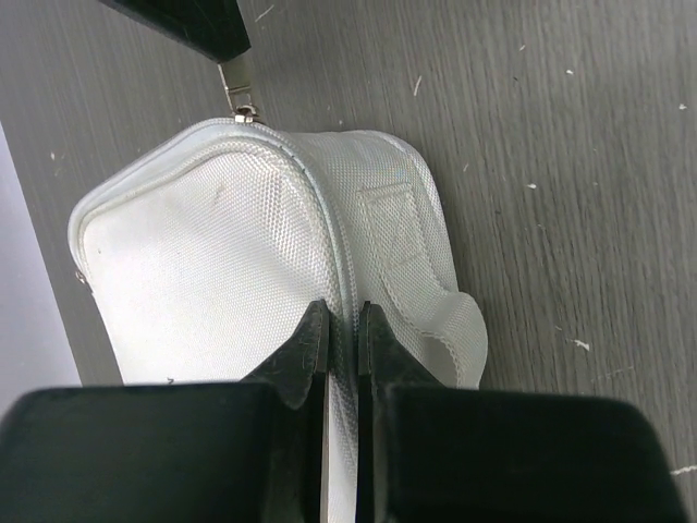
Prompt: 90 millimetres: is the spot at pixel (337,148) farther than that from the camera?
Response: Yes.

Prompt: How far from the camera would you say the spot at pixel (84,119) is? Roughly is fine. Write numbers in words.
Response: Three hundred ninety-five millimetres.

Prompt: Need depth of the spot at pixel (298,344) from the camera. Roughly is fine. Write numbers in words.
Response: One hundred three millimetres.

